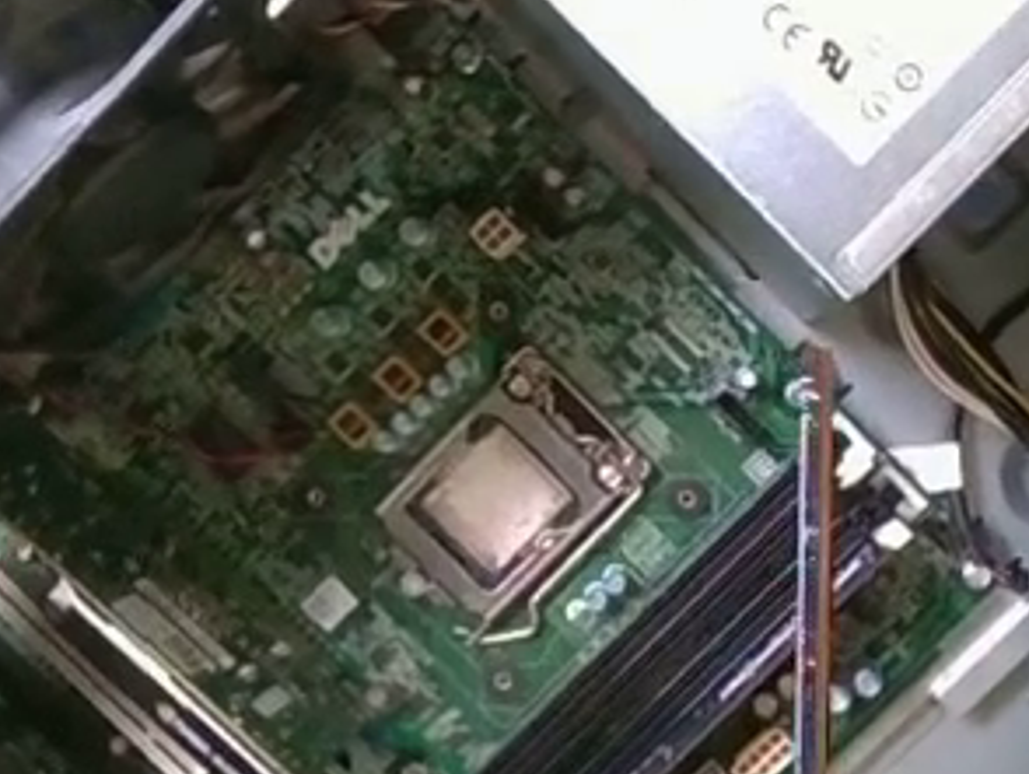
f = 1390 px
For a 3.7 centimetres opening, is the processor socket at (523, 485) narrow enough?
Answer:
no
What's the as-the-crow-flies distance from the motherboard at (369, 572) to the processor socket at (523, 485)? Roughly is fine. Don't use digits.
Answer:
five centimetres
please estimate depth for the motherboard at (369, 572)
Roughly is fine. Don't use digits.
Answer:
forty centimetres
